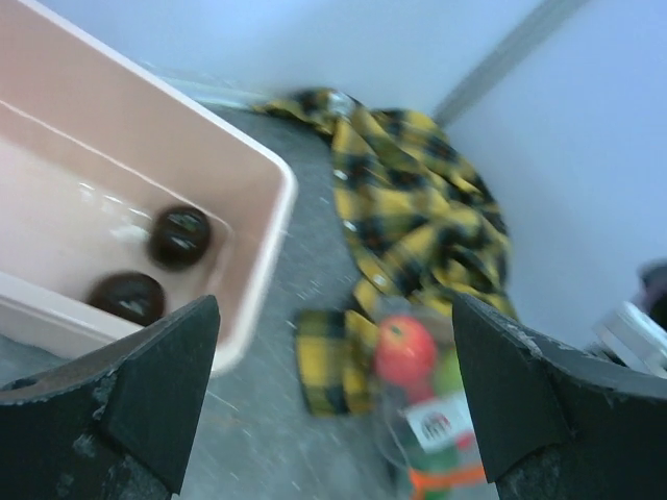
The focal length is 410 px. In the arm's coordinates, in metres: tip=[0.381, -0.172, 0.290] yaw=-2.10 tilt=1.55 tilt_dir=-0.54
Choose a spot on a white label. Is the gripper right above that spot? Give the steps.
White label: pixel (439, 421)
Spot straight below the gripper: (148, 447)
Offset right in the image ≈ 0.218 m
Offset up in the image ≈ 0.026 m
Image right, in the arm's axes = (cos(yaw), sin(yaw)) = (cos(-2.10), sin(-2.10)) = (-0.505, -0.863)
Image up, in the arm's axes = (-sin(yaw), cos(yaw)) = (0.863, -0.505)
Move = offset right × image right + offset up × image up = 0.218 × (-0.505, -0.863) + 0.026 × (0.863, -0.505) = (-0.088, -0.201) m
Target = tip + move = (0.381, -0.172) + (-0.088, -0.201) = (0.293, -0.373) m
Length of the move = √((-0.088)² + (-0.201)²) = 0.219 m
Lined up (within 0.02 m)? 0.219 ≥ 0.02, so no
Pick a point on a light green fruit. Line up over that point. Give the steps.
Light green fruit: pixel (448, 382)
Spot straight below the gripper: (148, 447)
Offset right in the image ≈ 0.272 m
Offset up in the image ≈ 0.080 m
Image right, in the arm's axes = (cos(yaw), sin(yaw)) = (cos(-2.10), sin(-2.10)) = (-0.505, -0.863)
Image up, in the arm's axes = (-sin(yaw), cos(yaw)) = (0.863, -0.505)
Move = offset right × image right + offset up × image up = 0.272 × (-0.505, -0.863) + 0.080 × (0.863, -0.505) = (-0.068, -0.275) m
Target = tip + move = (0.381, -0.172) + (-0.068, -0.275) = (0.313, -0.447) m
Length of the move = √((-0.068)² + (-0.275)²) = 0.283 m
Already lined up (within 0.02 m)? 0.283 ≥ 0.02, so no
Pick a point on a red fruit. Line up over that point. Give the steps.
Red fruit: pixel (406, 354)
Spot straight below the gripper: (148, 447)
Offset right in the image ≈ 0.237 m
Offset up in the image ≈ 0.113 m
Image right, in the arm's axes = (cos(yaw), sin(yaw)) = (cos(-2.10), sin(-2.10)) = (-0.505, -0.863)
Image up, in the arm's axes = (-sin(yaw), cos(yaw)) = (0.863, -0.505)
Move = offset right × image right + offset up × image up = 0.237 × (-0.505, -0.863) + 0.113 × (0.863, -0.505) = (-0.022, -0.262) m
Target = tip + move = (0.381, -0.172) + (-0.022, -0.262) = (0.359, -0.434) m
Length of the move = √((-0.022)² + (-0.262)²) = 0.263 m
Already lined up (within 0.02 m)? 0.263 ≥ 0.02, so no
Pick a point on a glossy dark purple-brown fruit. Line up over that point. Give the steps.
Glossy dark purple-brown fruit: pixel (130, 296)
Spot straight below the gripper: (148, 447)
Offset right in the image ≈ -0.054 m
Offset up in the image ≈ 0.094 m
Image right, in the arm's axes = (cos(yaw), sin(yaw)) = (cos(-2.10), sin(-2.10)) = (-0.505, -0.863)
Image up, in the arm's axes = (-sin(yaw), cos(yaw)) = (0.863, -0.505)
Move = offset right × image right + offset up × image up = -0.054 × (-0.505, -0.863) + 0.094 × (0.863, -0.505) = (0.108, -0.001) m
Target = tip + move = (0.381, -0.172) + (0.108, -0.001) = (0.489, -0.173) m
Length of the move = √(0.108² + (-0.001)²) = 0.108 m
Already lined up (within 0.02 m)? 0.108 ≥ 0.02, so no
